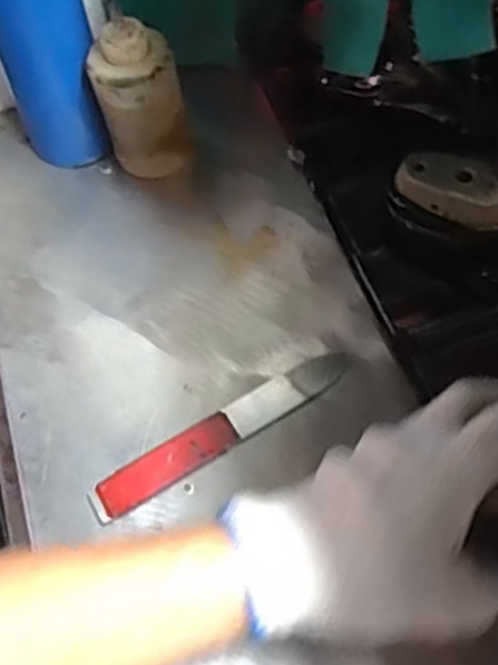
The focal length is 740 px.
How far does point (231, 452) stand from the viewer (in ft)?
1.396

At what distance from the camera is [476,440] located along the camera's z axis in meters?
0.340

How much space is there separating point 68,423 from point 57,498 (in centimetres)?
4.4

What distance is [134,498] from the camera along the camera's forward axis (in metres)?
0.416

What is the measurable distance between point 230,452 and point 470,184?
0.704ft

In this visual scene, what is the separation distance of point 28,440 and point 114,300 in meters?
0.103

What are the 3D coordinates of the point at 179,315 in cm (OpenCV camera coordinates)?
(-4.4, -1.1, 47.2)

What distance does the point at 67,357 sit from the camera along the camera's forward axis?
46.2cm

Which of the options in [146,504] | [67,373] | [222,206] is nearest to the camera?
[146,504]

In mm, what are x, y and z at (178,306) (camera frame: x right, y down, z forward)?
(-45, -17, 475)

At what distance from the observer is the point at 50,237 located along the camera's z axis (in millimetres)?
509

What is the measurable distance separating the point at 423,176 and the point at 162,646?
0.302 metres

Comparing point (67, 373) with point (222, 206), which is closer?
point (67, 373)

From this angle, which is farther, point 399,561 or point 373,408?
point 373,408

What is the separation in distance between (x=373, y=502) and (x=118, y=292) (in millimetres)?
232

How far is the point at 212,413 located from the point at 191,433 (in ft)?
0.056

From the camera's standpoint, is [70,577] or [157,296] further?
[157,296]

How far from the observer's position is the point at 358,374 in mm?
440

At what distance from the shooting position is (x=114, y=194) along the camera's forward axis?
0.528 metres

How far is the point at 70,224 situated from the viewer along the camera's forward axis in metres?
0.516

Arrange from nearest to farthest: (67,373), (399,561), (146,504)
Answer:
1. (399,561)
2. (146,504)
3. (67,373)

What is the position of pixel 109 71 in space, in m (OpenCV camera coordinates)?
(-0.086, -0.160, 0.442)

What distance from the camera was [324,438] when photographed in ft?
1.383
